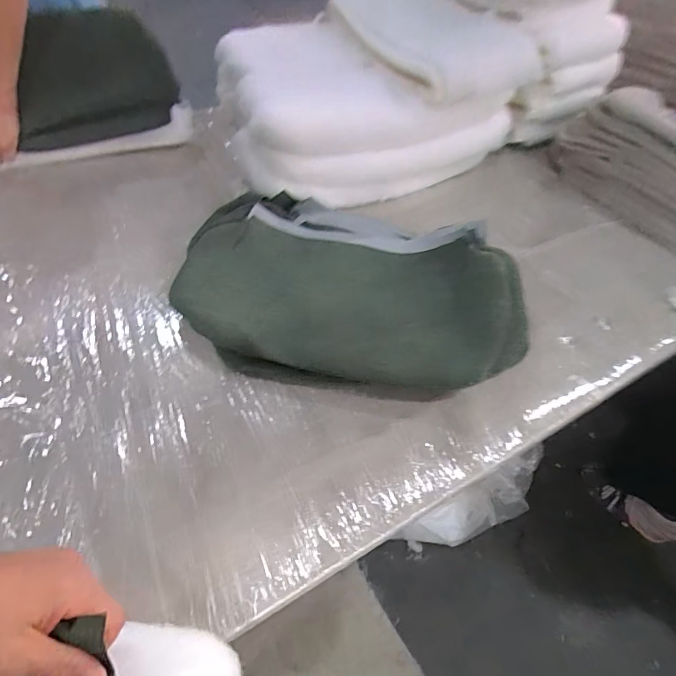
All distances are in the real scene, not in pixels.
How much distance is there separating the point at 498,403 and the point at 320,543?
0.881 ft

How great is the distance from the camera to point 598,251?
2.267 ft

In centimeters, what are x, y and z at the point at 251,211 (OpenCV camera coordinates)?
(-13.7, -20.1, 67.7)

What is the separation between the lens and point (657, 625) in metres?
1.037

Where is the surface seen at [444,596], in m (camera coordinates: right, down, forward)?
(0.260, 0.635, 1.048)

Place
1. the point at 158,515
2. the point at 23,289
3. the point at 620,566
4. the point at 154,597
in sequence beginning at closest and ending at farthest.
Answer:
the point at 154,597 < the point at 158,515 < the point at 23,289 < the point at 620,566

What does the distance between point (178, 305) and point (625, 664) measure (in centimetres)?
124.5

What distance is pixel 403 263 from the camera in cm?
65.1

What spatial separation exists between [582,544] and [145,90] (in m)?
1.457

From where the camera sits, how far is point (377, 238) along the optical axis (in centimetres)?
69.5

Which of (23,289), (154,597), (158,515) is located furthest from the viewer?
(23,289)

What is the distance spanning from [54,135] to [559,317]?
0.965 meters

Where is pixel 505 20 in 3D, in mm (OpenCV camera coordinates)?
(285, -540, 726)

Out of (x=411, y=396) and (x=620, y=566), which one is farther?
(x=620, y=566)

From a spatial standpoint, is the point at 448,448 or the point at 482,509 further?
the point at 482,509

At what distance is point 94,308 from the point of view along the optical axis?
610 mm

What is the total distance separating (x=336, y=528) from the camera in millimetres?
453

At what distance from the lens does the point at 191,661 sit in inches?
12.59

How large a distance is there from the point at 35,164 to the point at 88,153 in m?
0.109

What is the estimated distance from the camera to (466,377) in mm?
523

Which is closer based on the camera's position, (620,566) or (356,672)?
(356,672)

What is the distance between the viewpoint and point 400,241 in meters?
0.689

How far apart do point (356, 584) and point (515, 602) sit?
386mm
